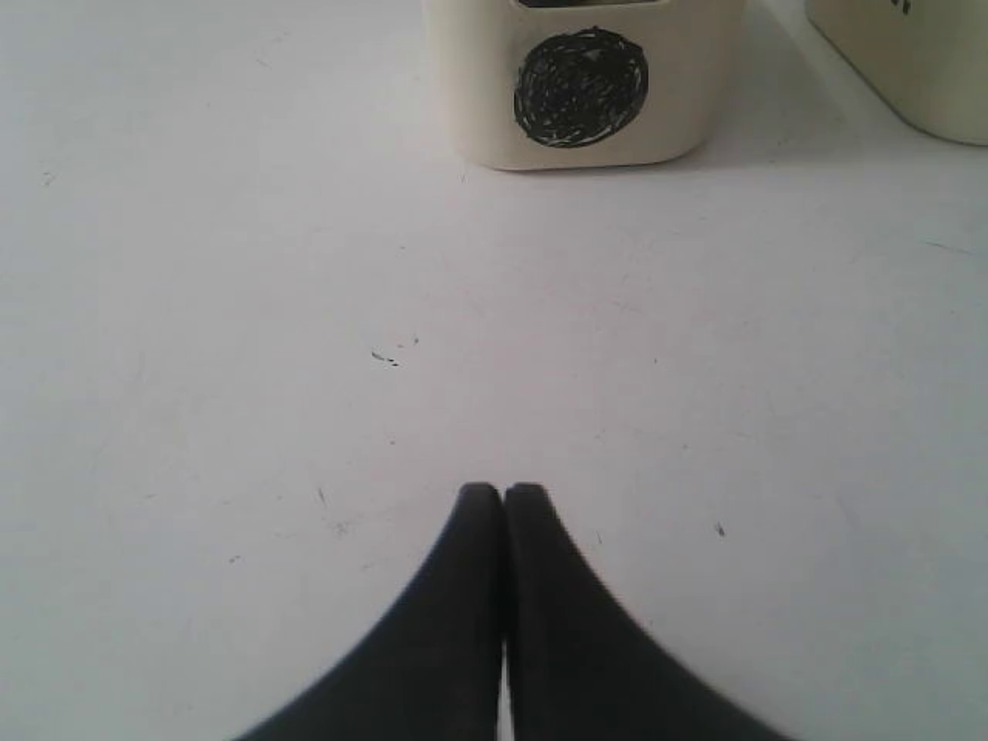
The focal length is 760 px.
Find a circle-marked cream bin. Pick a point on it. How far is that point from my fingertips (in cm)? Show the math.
Where the fingertips would meet: at (502, 538), depth: about 12.0 cm
Circle-marked cream bin: at (615, 84), depth: about 38.4 cm
Ahead = object depth - fingertip depth = 38.4 - 12.0 = 26.4 cm
Right of the fingertips: about 6.0 cm
Down from the fingertips: about -15.9 cm
Total distance = sqrt(ahead^2 + right^2 + down^2) = sqrt(26.4^2 + 6.0^2 + (-15.9)^2) = 31.4 cm
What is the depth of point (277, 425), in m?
0.298
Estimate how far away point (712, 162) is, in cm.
42.9
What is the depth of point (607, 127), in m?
0.403
